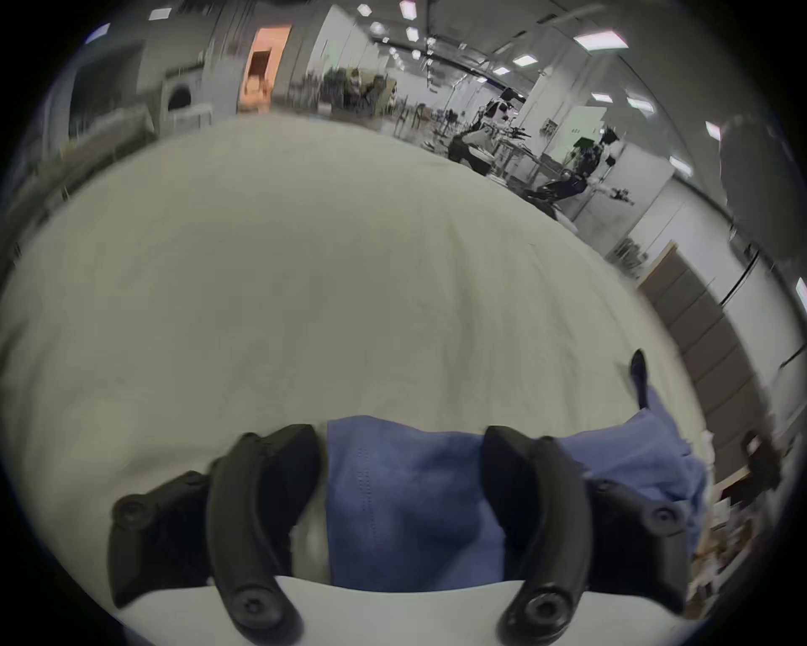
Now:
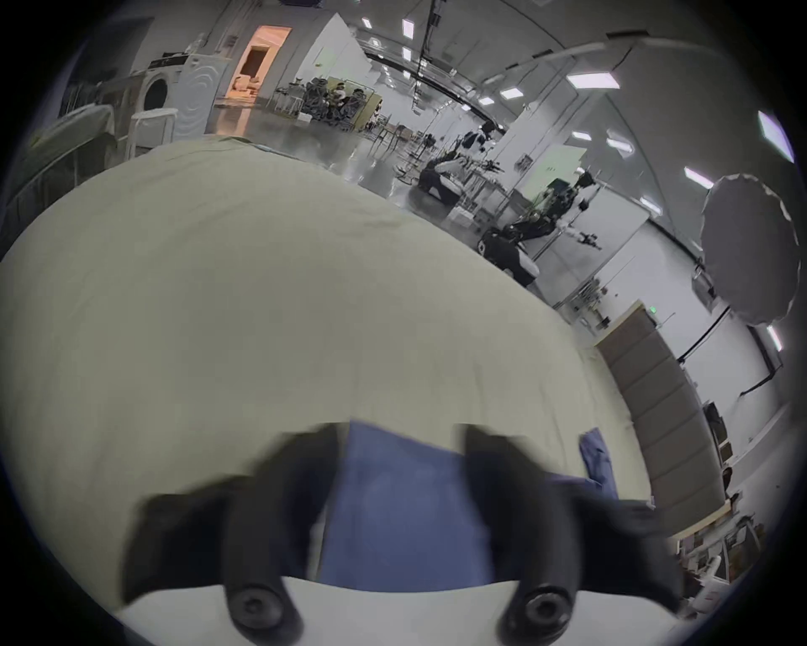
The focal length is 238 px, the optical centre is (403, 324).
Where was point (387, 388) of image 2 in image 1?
[476, 225]
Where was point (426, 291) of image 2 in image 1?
[484, 196]
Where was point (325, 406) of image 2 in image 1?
[437, 219]
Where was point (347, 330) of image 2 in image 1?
[438, 195]
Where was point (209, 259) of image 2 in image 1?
[320, 155]
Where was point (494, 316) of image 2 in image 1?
[541, 225]
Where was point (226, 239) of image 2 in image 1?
[328, 149]
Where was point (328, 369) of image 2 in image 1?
[433, 206]
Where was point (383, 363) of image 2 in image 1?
[468, 215]
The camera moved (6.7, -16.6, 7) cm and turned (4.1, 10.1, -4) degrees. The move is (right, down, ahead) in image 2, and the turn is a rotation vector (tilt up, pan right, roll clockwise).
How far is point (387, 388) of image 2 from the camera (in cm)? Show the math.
Same point in image 1: (476, 225)
Lens distortion: too large to triangulate
Estimated depth ≈ 23.5 cm
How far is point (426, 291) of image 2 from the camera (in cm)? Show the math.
Same point in image 1: (484, 196)
Lens distortion: too large to triangulate
Estimated depth ≈ 40.2 cm
